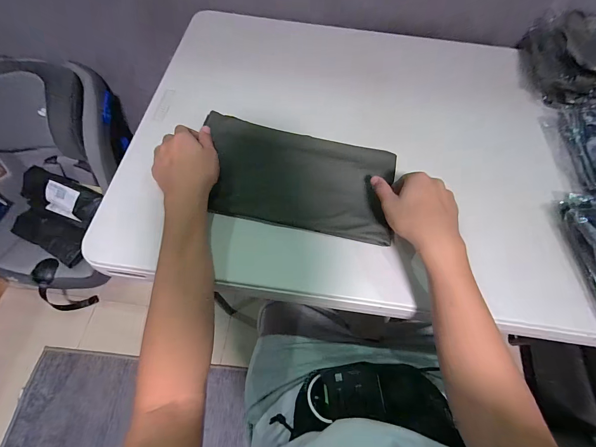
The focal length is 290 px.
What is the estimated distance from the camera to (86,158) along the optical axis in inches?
32.06

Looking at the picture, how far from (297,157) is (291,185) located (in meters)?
0.05

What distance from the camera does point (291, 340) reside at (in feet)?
1.74

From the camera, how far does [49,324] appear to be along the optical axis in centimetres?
101.6

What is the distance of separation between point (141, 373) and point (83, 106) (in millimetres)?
792

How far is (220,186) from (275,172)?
3.56 inches

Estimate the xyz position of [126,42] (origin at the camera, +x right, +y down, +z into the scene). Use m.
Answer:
(-0.476, -0.504, 0.794)

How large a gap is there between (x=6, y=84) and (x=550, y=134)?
134.3 centimetres

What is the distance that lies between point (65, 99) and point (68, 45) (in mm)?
167

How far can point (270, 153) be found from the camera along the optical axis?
1.540 ft

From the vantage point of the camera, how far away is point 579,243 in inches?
15.83

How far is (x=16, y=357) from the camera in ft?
3.15

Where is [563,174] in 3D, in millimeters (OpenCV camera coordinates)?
(455, -85, 489)

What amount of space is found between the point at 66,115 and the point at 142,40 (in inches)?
11.34

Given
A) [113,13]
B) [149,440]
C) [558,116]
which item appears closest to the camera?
[149,440]

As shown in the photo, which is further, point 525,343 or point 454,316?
point 525,343

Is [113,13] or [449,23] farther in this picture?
[113,13]

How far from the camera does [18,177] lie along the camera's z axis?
959 mm

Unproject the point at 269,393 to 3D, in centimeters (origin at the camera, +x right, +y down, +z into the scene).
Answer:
(-4.8, 28.9, 48.6)

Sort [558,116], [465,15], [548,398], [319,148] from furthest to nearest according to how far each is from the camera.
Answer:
[548,398] → [465,15] → [558,116] → [319,148]

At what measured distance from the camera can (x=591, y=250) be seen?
386 mm

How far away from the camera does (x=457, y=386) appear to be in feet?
1.00

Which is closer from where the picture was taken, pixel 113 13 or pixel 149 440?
pixel 149 440
